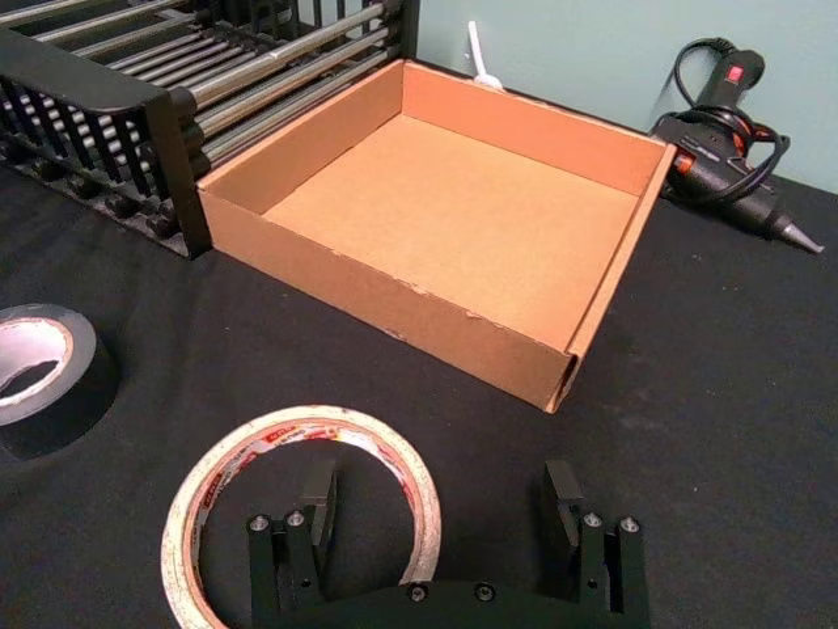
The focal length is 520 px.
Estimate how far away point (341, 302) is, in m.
0.249
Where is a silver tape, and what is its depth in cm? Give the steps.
Position in the image: (79, 395)
Edges: (59, 305), (59, 448)
Span in pixels = 448 - 305 = 143 px
Actual span ≈ 5.8 cm
Distance from the camera = focal length * actual span / span in pixels = 520 * 5.8 / 143 = 21.1 cm
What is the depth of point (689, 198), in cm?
32.9
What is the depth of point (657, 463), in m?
0.210
